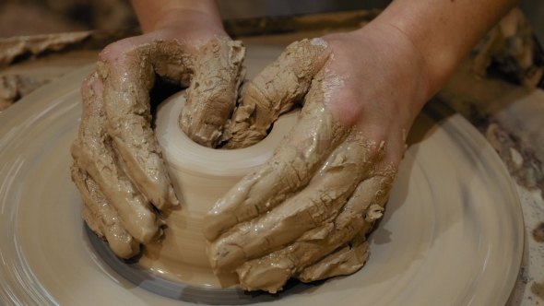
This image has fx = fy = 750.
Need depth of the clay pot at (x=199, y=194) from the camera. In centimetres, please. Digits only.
43.0
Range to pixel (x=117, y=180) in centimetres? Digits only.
41.9
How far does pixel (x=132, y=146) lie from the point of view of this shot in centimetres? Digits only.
42.3
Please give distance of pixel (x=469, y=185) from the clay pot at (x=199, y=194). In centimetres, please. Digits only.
18.2
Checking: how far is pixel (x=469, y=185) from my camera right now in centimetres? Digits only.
49.1
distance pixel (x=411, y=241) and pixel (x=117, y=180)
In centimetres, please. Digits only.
17.8
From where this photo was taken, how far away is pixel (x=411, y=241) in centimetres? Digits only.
45.0
